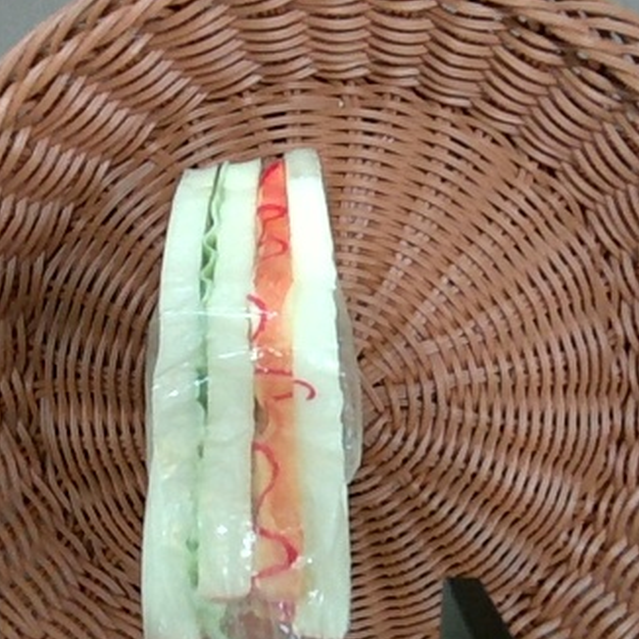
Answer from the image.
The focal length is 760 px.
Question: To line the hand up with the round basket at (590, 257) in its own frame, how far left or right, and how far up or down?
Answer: right 122 millimetres and up 65 millimetres

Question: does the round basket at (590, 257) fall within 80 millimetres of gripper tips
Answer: no

